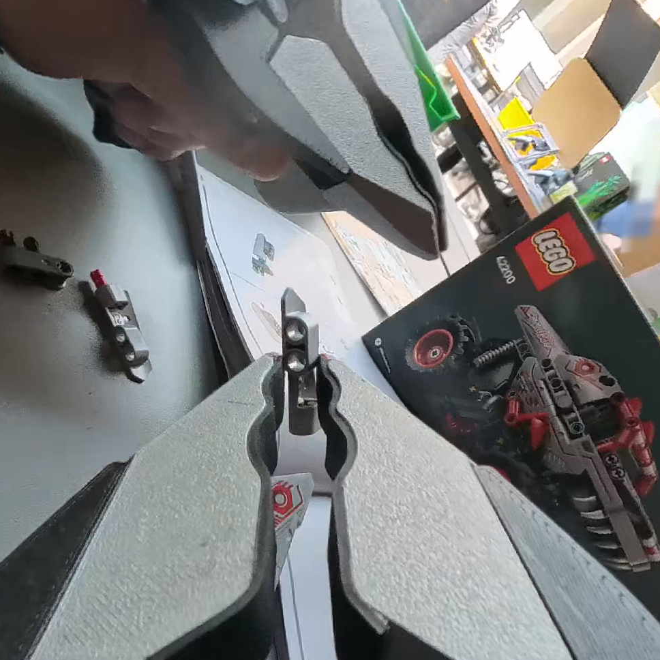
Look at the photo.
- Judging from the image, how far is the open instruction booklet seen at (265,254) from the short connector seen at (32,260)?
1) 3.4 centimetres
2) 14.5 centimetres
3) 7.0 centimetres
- 2)
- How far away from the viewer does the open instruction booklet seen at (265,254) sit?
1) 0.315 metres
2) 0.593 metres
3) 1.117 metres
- 1)
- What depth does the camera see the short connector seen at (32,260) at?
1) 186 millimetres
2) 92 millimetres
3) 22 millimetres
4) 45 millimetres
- 1)
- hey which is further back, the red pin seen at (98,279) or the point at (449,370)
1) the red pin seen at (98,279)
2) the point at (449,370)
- 2)
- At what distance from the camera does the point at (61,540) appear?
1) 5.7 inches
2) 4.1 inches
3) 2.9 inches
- 3)
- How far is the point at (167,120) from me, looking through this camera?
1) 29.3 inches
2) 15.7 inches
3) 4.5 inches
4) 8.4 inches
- 4)
